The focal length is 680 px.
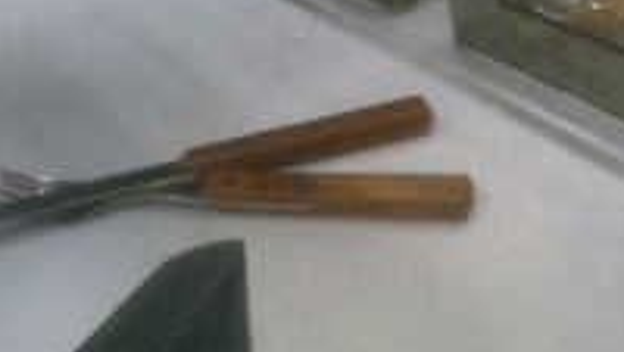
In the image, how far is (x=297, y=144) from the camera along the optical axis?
267 mm

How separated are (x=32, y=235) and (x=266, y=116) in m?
0.104

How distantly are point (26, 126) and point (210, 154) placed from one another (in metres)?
0.119

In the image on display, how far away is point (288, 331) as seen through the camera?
21.4 centimetres

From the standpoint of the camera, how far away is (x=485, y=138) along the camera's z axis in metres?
0.258

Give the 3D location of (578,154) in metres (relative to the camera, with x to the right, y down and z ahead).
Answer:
(0.098, -0.008, 0.239)

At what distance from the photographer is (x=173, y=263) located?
0.300ft

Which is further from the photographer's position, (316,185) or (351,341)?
(316,185)

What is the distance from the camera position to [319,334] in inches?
8.26

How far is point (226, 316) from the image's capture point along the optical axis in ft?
0.286

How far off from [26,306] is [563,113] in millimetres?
210

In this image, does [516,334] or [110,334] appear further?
[516,334]

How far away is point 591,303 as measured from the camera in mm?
193

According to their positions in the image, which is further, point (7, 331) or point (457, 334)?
point (7, 331)

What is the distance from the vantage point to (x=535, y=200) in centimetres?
22.9

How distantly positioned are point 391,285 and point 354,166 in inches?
2.42

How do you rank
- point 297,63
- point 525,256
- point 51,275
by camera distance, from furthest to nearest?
point 297,63 → point 51,275 → point 525,256

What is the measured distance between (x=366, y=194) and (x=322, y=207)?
0.017 m

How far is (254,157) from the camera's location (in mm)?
268

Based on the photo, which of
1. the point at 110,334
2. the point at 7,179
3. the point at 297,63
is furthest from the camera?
the point at 297,63

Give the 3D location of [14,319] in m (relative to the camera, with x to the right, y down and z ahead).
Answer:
(-0.103, 0.051, 0.248)

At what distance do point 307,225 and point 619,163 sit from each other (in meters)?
0.114

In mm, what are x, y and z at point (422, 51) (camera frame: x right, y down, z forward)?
(51, -57, 311)
